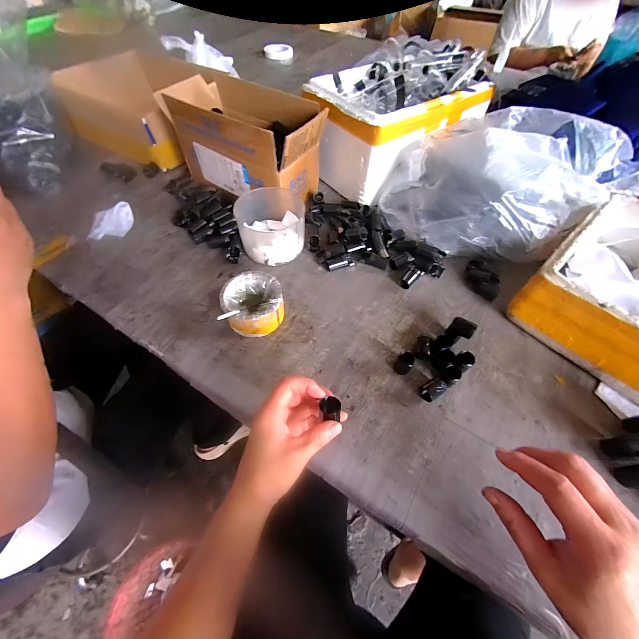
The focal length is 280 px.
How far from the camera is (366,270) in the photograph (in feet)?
1.62

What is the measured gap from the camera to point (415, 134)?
0.52 meters

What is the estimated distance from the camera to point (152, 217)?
557mm

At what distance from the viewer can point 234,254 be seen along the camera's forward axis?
1.622ft

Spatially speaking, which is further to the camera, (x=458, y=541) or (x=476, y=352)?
(x=476, y=352)

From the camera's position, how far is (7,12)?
557mm

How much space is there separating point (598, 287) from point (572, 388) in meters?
0.15

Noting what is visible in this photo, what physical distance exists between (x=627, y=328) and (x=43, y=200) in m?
0.96

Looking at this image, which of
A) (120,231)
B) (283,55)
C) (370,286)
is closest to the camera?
(370,286)

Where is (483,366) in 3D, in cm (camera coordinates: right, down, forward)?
(23.3, 6.6, 40.3)

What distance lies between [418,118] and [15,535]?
898 millimetres

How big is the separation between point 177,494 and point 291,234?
100.9cm

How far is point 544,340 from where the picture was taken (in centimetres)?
41.4

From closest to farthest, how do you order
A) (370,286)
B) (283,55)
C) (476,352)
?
1. (476,352)
2. (370,286)
3. (283,55)

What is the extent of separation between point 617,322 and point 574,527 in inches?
10.60

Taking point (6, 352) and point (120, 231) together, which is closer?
point (6, 352)

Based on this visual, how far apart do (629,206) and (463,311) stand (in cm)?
31.9

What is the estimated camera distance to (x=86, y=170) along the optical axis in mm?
614

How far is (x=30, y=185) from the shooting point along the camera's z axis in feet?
1.83

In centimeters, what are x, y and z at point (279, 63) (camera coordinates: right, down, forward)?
(-14.8, -95.2, 105.7)

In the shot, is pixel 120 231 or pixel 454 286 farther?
pixel 120 231

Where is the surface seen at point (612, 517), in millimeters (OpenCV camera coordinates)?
(191, 130, 186)

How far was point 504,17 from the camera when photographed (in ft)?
3.96
